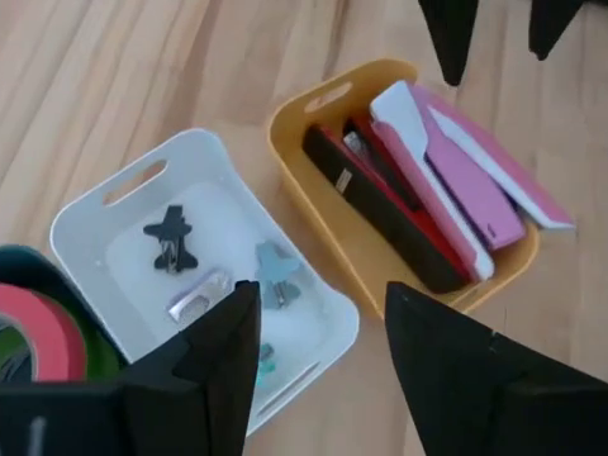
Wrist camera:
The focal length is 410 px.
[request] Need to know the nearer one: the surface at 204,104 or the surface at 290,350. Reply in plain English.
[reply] It looks like the surface at 290,350 is nearer.
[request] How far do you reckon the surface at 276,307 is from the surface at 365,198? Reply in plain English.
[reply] It's about 12.2 centimeters.
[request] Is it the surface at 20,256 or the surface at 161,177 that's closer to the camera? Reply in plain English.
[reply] It looks like the surface at 20,256 is nearer.
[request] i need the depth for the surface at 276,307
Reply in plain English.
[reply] Roughly 34.8 centimeters from the viewpoint.
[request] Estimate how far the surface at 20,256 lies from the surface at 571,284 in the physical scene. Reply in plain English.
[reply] Close to 46.3 centimeters.
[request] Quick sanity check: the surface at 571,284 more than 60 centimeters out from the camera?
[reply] No
